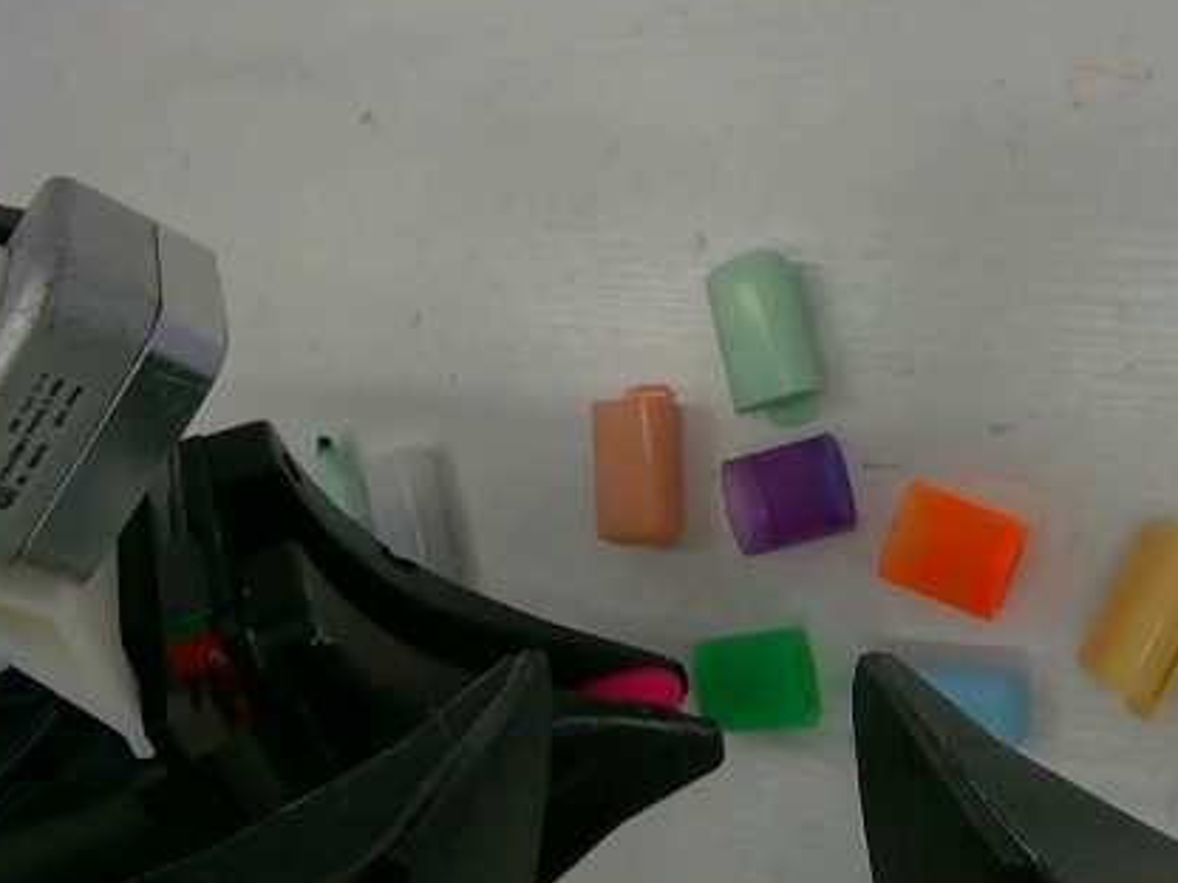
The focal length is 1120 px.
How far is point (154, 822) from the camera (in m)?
0.172
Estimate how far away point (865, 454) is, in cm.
29.5
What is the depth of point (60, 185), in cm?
14.9
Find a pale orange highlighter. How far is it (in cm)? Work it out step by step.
Location: (641, 423)
Edges: (634, 389), (640, 544)
Apparent span = √((640 - 634)² + (544 - 389)²) = 155 px
Real span ≈ 4.3 cm
Distance = focal length · real span / apparent span = 1120 · 4.3 / 155 = 31.1 cm
